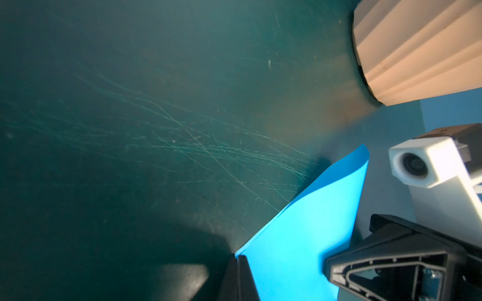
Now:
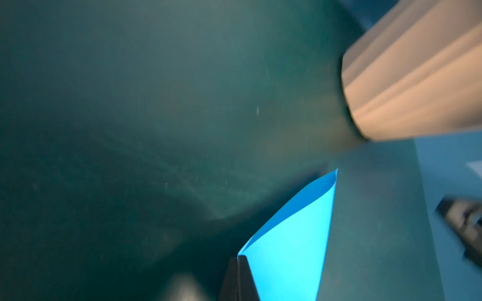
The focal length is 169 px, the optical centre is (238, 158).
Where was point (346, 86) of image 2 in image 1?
[357, 44]
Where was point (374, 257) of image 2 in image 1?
hidden
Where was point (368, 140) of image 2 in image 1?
[381, 104]
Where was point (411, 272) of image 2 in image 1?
hidden
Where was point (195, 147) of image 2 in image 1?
[203, 104]
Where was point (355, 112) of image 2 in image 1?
[366, 74]
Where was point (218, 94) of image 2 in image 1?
[224, 42]
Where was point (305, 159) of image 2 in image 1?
[321, 122]
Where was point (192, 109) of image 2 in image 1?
[195, 58]
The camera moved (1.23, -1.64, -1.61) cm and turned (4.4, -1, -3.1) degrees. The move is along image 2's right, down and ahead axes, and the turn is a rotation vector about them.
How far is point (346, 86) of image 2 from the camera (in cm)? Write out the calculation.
In image 1: (357, 44)
Lens distortion: small, but non-square pixels can throw off triangulation
Estimated depth ≈ 23.4 cm
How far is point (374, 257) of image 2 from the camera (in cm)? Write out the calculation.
In image 1: hidden, so can't triangulate
Estimated depth ≈ 22.9 cm
